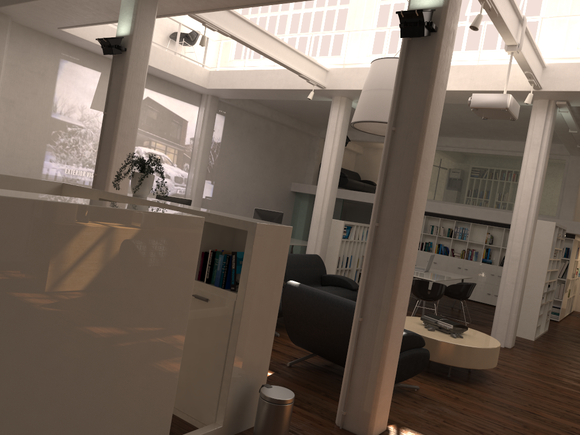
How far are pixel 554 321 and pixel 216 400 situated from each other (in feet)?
44.4

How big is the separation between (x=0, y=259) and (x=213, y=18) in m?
7.36

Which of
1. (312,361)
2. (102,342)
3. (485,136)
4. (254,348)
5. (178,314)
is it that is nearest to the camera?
(102,342)

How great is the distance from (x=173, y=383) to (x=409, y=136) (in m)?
3.05

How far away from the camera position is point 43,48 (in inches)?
452

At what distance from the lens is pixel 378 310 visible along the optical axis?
4.88 m

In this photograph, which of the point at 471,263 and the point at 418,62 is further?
the point at 471,263

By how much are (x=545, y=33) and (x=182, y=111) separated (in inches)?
383

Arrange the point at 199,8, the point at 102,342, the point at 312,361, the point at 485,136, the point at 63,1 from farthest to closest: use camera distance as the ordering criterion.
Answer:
1. the point at 485,136
2. the point at 63,1
3. the point at 199,8
4. the point at 312,361
5. the point at 102,342

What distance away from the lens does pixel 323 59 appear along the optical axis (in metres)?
13.5

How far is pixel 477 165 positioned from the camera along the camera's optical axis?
17030 millimetres

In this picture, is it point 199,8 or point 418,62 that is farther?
point 199,8

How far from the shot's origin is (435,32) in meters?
4.76

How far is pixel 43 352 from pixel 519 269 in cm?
934

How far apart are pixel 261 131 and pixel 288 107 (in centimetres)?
153

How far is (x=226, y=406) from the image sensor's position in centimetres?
435

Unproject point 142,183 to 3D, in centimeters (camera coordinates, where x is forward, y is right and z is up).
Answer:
(556, -163, 37)

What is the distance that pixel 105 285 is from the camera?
3.17 m

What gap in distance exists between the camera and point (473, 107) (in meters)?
7.52

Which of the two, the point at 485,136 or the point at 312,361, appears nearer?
the point at 312,361

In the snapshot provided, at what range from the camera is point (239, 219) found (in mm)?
4416

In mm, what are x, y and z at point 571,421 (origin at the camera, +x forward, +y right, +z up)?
(6351, 3556, -2582)

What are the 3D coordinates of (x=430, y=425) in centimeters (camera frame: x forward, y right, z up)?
(546, 153, -226)
